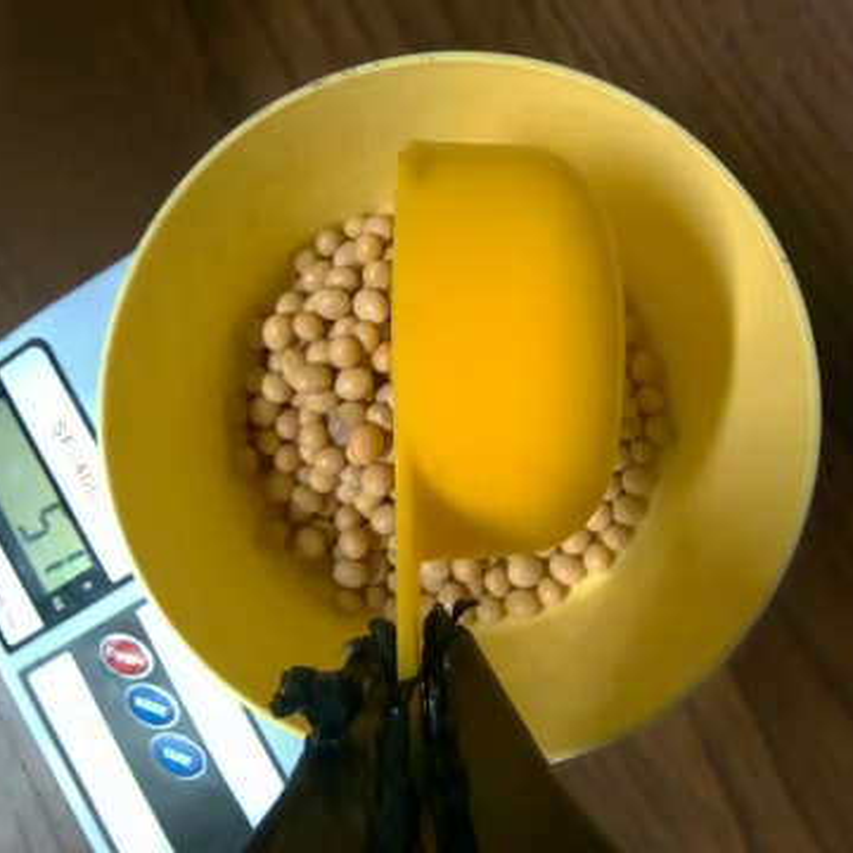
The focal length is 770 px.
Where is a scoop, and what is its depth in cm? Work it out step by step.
Location: (505, 276)
Opposite edges: (396, 409), (619, 409)
Span in pixels = 619 − 396 = 223 px
Physical span ≈ 2.9 cm
Depth = focal length × physical span ÷ span in pixels = 770 × 2.9 ÷ 223 = 10.0 cm
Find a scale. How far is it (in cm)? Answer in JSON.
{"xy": [169, 759], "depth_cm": 19.6}
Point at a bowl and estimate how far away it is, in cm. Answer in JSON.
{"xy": [600, 662], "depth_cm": 13.9}
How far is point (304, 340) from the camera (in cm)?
16.0
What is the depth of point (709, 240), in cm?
13.0
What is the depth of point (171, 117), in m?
0.220
